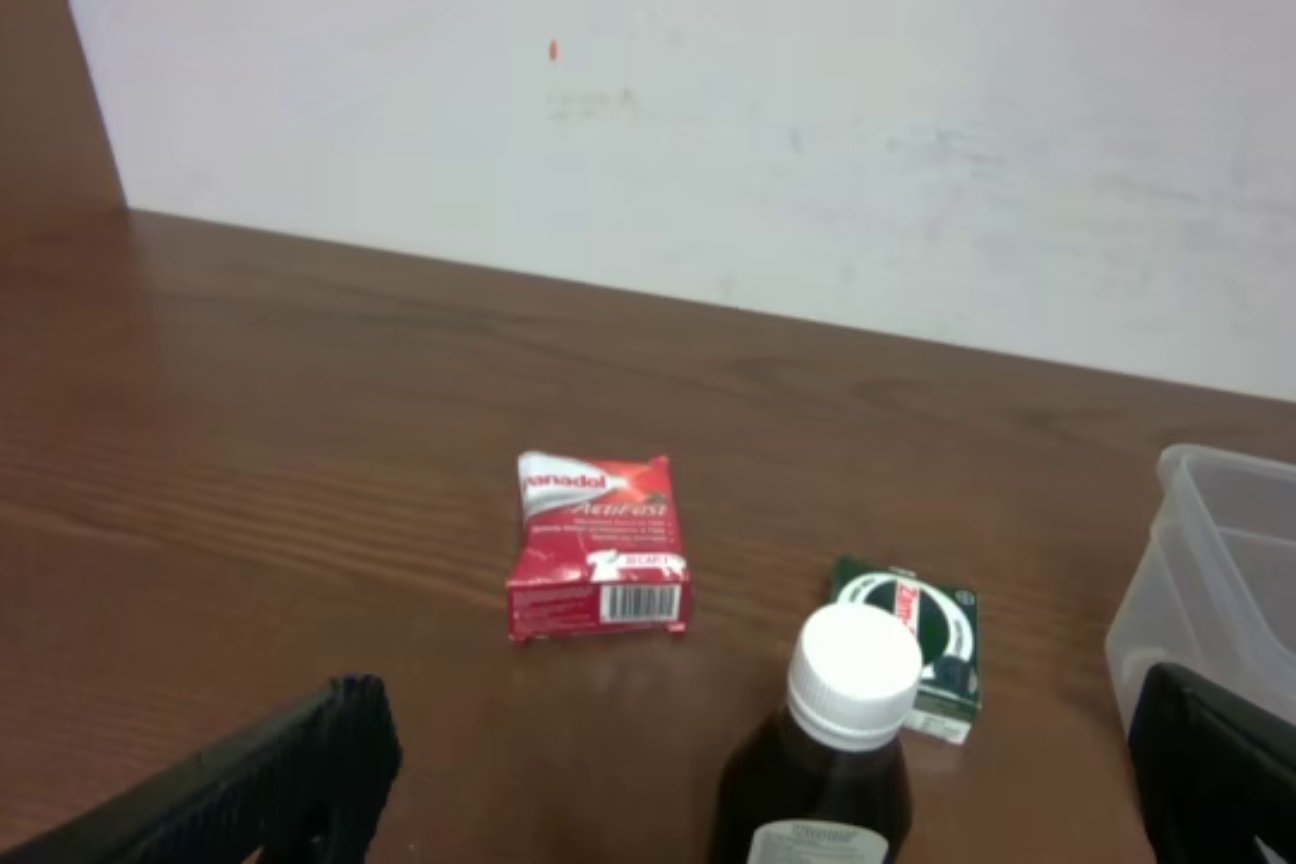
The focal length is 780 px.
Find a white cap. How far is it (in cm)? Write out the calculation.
Location: (853, 675)
Edges: (836, 748), (871, 608)
Apparent size = √((871 − 836)² + (748 − 608)²) = 144 px
Physical size ≈ 3.3 cm
Depth = focal length × physical size ÷ apparent size = 780 × 3.3 ÷ 144 = 17.9 cm
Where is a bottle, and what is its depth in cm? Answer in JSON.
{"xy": [817, 781], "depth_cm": 18.6}
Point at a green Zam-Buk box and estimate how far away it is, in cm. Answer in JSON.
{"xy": [939, 610], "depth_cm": 31.7}
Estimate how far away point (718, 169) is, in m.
0.554
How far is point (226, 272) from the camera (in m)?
0.558
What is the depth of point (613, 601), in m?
0.309
